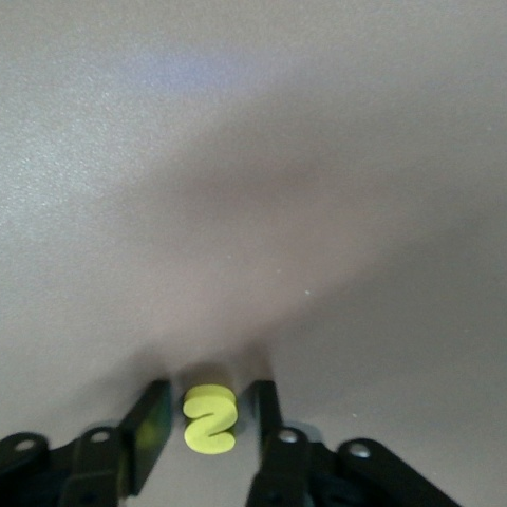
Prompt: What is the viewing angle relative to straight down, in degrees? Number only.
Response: 13

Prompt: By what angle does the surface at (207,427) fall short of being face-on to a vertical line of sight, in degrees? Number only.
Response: 6

